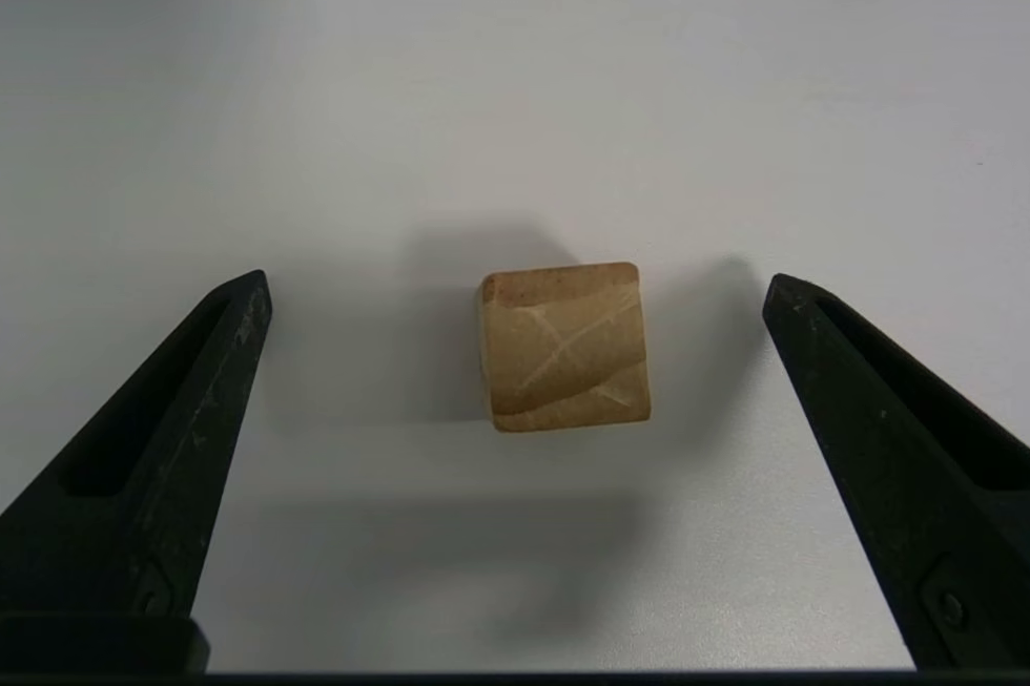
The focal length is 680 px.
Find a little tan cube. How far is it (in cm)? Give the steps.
Position in the image: (564, 348)
Edge pixels: (481, 354), (645, 340)
Size in the image = sqrt((645 - 481)^2 + (354 - 340)^2) = 165 px
Real size ≈ 2.7 cm
Depth = focal length * real size / size in the image = 680 * 2.7 / 165 = 11.1 cm
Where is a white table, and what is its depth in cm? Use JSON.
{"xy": [462, 120], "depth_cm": 14.1}
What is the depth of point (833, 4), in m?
0.15
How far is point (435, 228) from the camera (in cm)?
14.0
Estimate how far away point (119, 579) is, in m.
0.07
